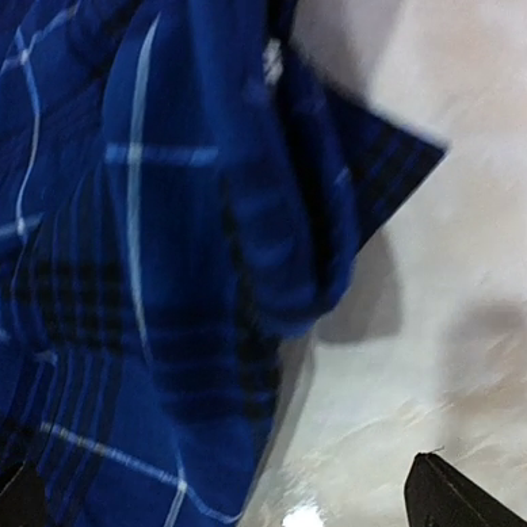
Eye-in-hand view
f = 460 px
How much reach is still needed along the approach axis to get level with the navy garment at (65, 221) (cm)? In the gripper's forward direction, the gap from the tips to the navy garment at (65, 221) measures 9.3 centimeters.
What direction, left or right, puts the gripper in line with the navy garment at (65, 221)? To line up with the navy garment at (65, 221), the gripper must shift left.
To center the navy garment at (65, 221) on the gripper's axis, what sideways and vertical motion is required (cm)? The alignment correction needed for the navy garment at (65, 221) in gripper coordinates is 5.8 centimeters left and 2.9 centimeters up.
